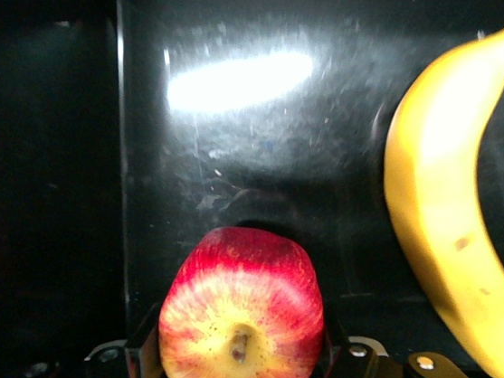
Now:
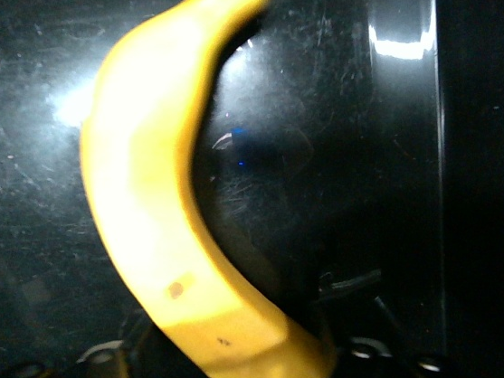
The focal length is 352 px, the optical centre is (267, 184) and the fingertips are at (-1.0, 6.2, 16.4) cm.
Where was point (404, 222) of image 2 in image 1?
out of view
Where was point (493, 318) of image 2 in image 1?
out of view
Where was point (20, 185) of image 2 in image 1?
[326, 144]
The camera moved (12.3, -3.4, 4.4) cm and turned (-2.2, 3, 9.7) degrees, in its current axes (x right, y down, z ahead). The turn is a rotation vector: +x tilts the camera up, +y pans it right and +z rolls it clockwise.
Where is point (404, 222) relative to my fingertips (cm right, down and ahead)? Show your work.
Match in image 1: out of view, so can't triangulate
Depth by eye: about 15.9 cm
Right of the camera = (x - centre x) * depth / focal length = (404 - 267) * 15.9 / 352 = 6.2 cm
Down from the camera = (y - centre y) * depth / focal length = (222 - 184) * 15.9 / 352 = 1.7 cm
Offset = (right, down, depth) - fingertips = (6.2, 1.7, 15.9) - (-1.0, 6.2, 16.4) = (7.2, -4.5, -0.5) cm
Would closing now pinch that exact spot? no
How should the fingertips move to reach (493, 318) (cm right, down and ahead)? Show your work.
Match in image 1: out of view, so can't triangulate
Depth by eye: about 14.6 cm
Right of the camera = (x - centre x) * depth / focal length = (493 - 267) * 14.6 / 352 = 9.4 cm
Down from the camera = (y - centre y) * depth / focal length = (318 - 184) * 14.6 / 352 = 5.6 cm
Offset = (right, down, depth) - fingertips = (9.4, 5.6, 14.6) - (-1.0, 6.2, 16.4) = (10.4, -0.6, -1.8) cm
Would closing now pinch that exact spot? no
